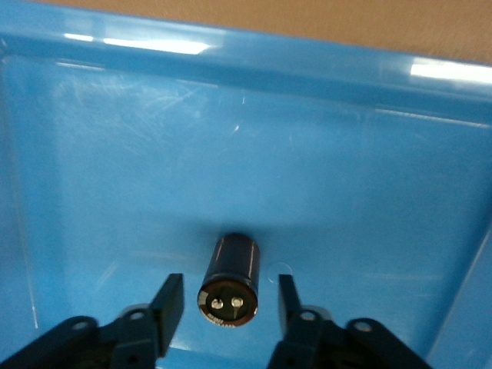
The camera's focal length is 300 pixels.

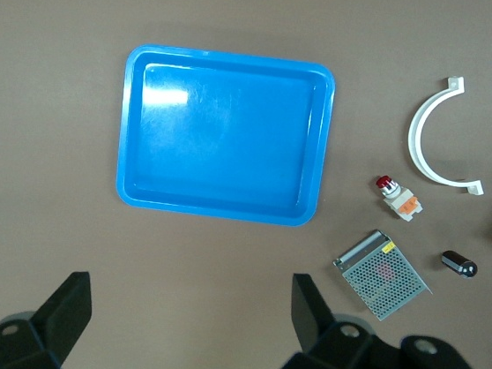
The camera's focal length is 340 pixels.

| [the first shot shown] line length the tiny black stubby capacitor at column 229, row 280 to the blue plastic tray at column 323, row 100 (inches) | 4.0 |
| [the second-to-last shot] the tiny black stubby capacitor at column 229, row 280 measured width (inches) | 1.1 |
